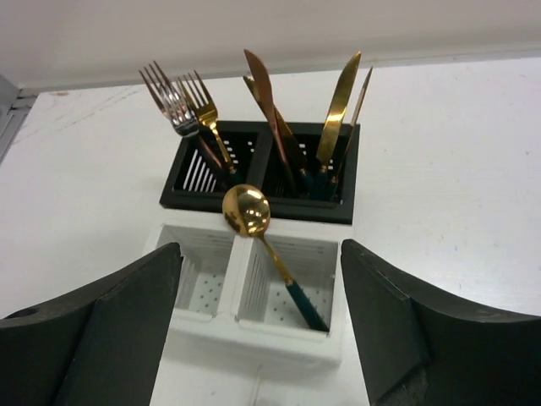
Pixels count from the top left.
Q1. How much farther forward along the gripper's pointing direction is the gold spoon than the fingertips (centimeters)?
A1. 10.4 cm

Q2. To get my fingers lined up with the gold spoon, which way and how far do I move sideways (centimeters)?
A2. left 1.7 cm

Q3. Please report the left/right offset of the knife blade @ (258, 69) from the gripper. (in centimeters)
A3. left 0.7 cm

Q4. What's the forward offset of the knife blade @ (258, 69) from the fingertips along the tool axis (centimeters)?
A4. 21.0 cm

